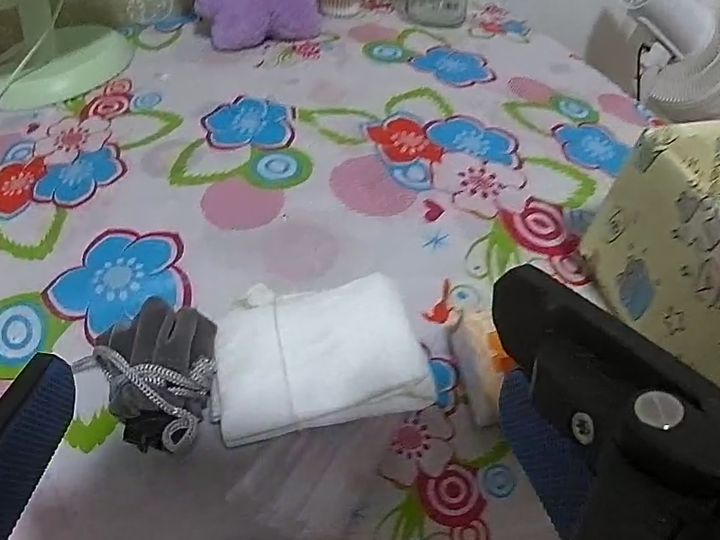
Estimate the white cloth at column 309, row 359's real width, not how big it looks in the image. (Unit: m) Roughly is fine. About 0.08 m.
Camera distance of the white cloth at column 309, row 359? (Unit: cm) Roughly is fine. About 21 cm.
